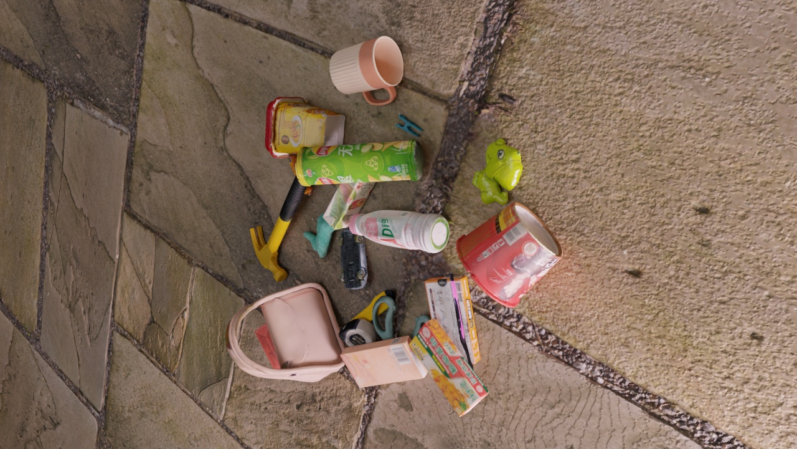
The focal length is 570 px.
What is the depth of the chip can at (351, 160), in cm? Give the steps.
Edge pixels: (295, 166), (423, 159)
Actual size across the line of sight ≈ 22.5 cm
Apparent size = sqrt((423 - 295)^2 + (166 - 159)^2) = 128 px
Distance from the camera = focal length * actual size / apparent size = 570 * 22.5 / 128 = 100.2 cm
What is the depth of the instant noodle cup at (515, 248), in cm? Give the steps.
Edge pixels: (474, 281), (546, 226)
Actual size across the line of sight ≈ 13.7 cm
Apparent size = sqrt((546 - 474)^2 + (281 - 226)^2) = 91 px
Distance from the camera = focal length * actual size / apparent size = 570 * 13.7 / 91 = 85.8 cm
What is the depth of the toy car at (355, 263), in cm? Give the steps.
Edge pixels: (347, 228), (350, 289)
Actual size across the line of sight ≈ 12.0 cm
Apparent size = sqrt((350 - 347)^2 + (289 - 228)^2) = 61 px
Distance from the camera = focal length * actual size / apparent size = 570 * 12.0 / 61 = 112.1 cm
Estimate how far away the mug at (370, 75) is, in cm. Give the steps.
Edge pixels: (329, 70), (403, 70)
Actual size across the line of sight ≈ 13.1 cm
Apparent size = 403 - 329 = 74 px
Distance from the camera = focal length * actual size / apparent size = 570 * 13.1 / 74 = 100.9 cm
